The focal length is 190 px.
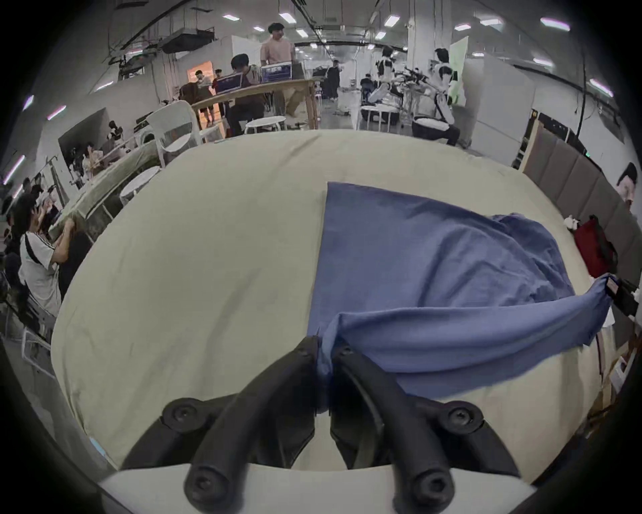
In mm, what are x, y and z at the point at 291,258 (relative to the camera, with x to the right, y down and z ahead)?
(-44, 2, 269)

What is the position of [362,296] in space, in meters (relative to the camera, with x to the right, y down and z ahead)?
(0.049, 0.047, 0.224)

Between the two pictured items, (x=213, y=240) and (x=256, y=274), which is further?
(x=213, y=240)

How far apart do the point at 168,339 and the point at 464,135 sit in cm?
380.1

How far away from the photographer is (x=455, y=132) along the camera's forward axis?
73.26 inches

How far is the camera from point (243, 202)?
36.8 cm

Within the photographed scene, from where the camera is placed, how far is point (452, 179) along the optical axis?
0.439 meters

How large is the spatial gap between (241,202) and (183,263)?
0.175 m

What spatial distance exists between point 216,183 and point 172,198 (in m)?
0.151

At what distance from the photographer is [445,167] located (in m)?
0.493

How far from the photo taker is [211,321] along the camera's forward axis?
209 mm

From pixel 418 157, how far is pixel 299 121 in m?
2.982

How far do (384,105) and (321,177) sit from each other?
3515 millimetres

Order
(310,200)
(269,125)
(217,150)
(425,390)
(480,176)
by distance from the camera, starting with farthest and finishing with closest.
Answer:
(269,125) → (217,150) → (480,176) → (310,200) → (425,390)

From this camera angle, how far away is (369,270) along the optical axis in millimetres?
247

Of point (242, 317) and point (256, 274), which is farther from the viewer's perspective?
point (256, 274)

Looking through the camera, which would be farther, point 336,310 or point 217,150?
point 217,150

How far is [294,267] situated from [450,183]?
47.7cm

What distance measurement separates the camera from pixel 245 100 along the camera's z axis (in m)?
1.632

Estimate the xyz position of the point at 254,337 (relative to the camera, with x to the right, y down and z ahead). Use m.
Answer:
(-0.077, 0.091, 0.198)

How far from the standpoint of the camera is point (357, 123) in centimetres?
270.3

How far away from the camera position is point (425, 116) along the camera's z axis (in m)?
2.066

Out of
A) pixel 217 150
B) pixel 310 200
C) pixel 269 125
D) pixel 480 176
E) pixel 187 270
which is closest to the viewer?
pixel 187 270
